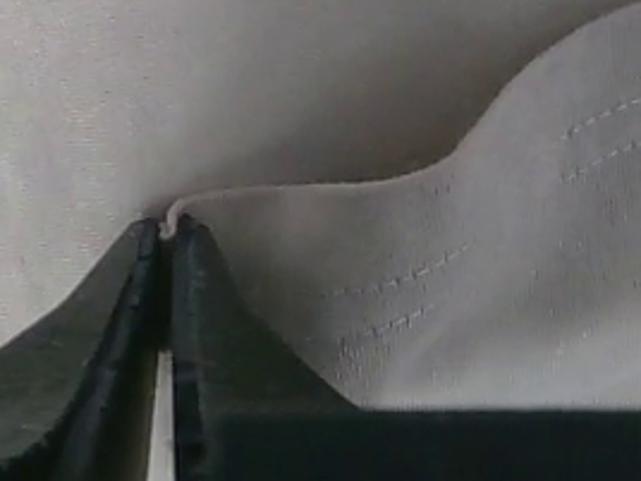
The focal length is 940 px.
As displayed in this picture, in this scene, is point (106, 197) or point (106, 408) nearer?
point (106, 408)

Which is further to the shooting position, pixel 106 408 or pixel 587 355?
pixel 587 355

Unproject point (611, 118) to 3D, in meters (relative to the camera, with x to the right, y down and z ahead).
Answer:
(0.045, -0.019, 0.153)

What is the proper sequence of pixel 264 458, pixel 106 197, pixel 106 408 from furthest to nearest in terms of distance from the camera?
1. pixel 106 197
2. pixel 106 408
3. pixel 264 458

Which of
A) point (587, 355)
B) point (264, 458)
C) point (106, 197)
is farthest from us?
point (587, 355)

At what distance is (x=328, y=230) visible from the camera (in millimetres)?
157

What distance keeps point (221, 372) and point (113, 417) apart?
0.015 metres

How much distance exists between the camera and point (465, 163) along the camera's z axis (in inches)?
5.95

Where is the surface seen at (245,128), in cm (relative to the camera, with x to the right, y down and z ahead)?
(-1.2, -1.7, 14.3)

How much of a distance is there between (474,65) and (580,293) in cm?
5.2

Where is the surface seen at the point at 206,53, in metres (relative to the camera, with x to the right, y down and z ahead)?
(-0.017, -0.027, 0.136)

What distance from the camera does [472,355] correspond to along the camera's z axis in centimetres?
17.6

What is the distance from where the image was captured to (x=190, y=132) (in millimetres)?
143

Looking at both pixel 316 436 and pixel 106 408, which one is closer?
pixel 316 436

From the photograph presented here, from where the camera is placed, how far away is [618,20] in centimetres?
13.9

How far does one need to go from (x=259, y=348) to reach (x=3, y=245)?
0.071 m

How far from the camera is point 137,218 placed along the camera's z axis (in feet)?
0.491

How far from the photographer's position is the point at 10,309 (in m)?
0.157

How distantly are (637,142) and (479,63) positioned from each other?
3.3cm

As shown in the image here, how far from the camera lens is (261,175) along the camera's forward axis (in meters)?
0.147

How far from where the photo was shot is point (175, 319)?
106 millimetres
